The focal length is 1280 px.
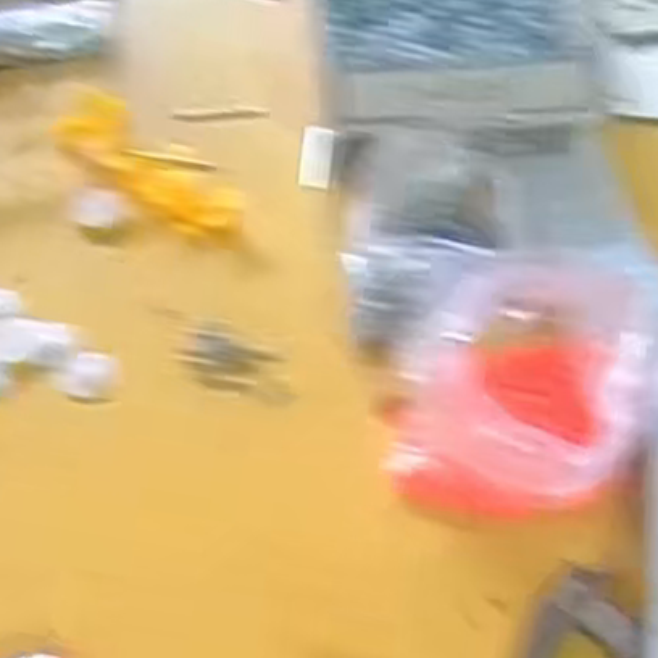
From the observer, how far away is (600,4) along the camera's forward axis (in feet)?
2.177

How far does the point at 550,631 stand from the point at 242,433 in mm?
141

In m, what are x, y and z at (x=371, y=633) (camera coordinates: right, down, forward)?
(0.015, 0.107, 0.453)

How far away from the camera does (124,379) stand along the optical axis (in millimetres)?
517

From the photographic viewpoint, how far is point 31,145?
61.9cm

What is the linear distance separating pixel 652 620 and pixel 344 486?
12.4 cm

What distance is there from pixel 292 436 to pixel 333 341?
4.9 cm

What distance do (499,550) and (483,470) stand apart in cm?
3.0

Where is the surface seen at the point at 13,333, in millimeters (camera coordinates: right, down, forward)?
(-130, 2, 528)

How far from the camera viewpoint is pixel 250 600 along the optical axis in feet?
1.510

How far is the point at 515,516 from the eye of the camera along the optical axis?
0.475 m

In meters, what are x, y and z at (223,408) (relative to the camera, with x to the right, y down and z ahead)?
(-0.042, 0.032, 0.513)

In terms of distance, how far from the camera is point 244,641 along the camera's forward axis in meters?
0.449

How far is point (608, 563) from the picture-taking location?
1.518 feet

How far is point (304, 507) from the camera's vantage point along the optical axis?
0.486 m

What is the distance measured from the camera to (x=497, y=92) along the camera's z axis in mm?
548
